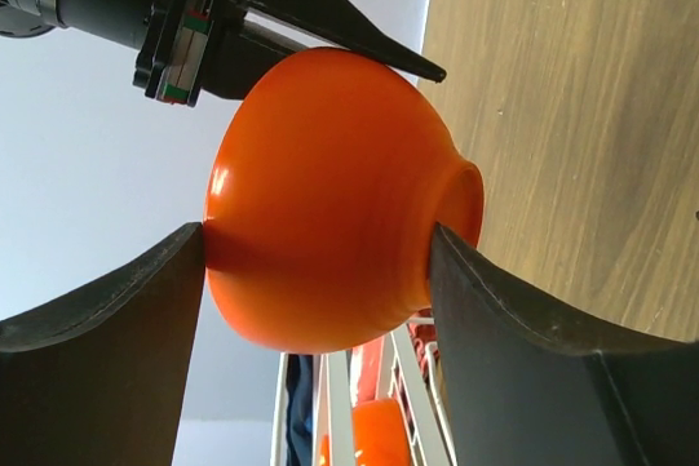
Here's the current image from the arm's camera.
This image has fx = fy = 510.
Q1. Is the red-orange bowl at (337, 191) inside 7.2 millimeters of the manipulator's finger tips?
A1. no

